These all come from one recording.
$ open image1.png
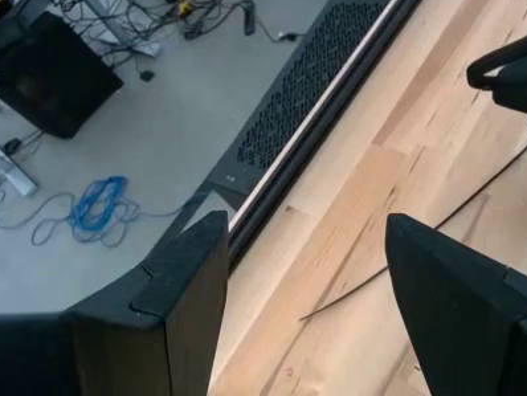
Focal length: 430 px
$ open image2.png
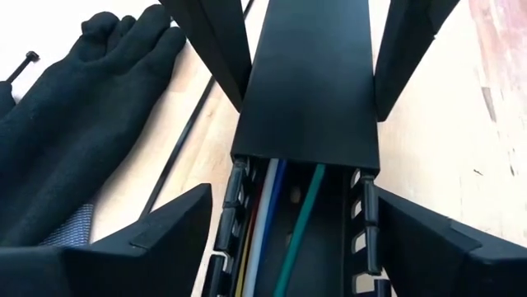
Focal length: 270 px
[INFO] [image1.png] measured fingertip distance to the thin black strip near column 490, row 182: 13 inches.
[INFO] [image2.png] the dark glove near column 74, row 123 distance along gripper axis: 2 inches.
